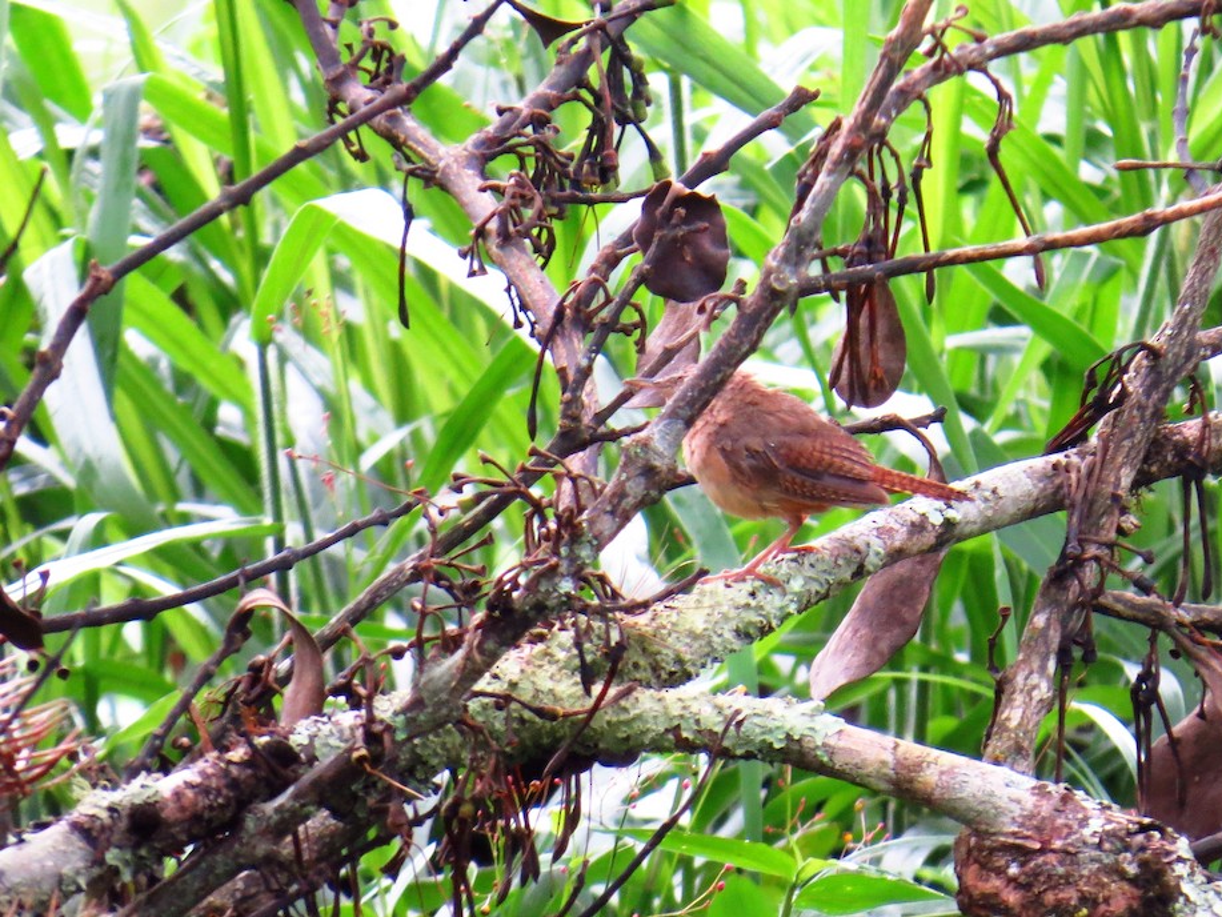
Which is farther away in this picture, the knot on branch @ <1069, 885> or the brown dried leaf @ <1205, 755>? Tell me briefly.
Farther: the brown dried leaf
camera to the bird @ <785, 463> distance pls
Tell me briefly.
Around 30.0 inches.
